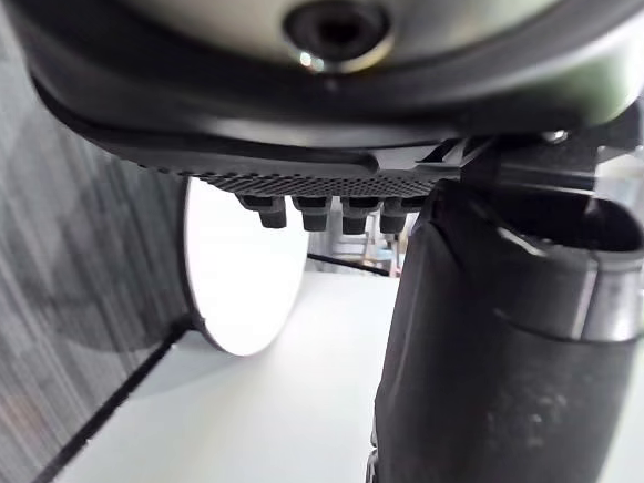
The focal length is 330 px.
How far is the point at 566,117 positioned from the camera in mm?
44

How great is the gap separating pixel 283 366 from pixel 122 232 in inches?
22.39

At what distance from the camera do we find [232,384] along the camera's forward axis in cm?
92.6

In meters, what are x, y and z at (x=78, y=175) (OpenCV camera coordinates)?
(-0.540, -0.145, 0.766)

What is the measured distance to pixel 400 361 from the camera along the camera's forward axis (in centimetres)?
6.0

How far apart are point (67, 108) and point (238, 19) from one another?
0.034 metres

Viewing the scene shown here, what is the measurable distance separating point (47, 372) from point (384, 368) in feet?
3.173

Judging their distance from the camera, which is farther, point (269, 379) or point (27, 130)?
point (269, 379)

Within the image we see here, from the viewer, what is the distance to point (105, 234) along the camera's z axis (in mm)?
842

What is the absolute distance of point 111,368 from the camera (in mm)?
906

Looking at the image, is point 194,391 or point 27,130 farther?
point 194,391

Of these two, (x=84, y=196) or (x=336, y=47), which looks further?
(x=84, y=196)

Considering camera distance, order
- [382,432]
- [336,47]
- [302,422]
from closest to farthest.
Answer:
[336,47], [382,432], [302,422]

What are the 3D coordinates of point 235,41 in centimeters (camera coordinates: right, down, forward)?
(-1.1, -2.5, 4.2)

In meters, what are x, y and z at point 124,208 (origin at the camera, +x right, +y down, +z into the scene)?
(-0.504, -0.081, 0.877)

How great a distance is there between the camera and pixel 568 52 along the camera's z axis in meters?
0.038

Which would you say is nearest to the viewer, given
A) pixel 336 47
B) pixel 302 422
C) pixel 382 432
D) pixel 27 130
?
pixel 336 47

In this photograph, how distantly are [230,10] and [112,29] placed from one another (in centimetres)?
1.5

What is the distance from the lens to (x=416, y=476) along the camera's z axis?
0.173 ft

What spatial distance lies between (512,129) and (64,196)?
0.915 metres

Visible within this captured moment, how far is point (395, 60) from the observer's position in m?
0.042

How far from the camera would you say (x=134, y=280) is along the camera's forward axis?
93.4 centimetres

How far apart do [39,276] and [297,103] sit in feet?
2.959
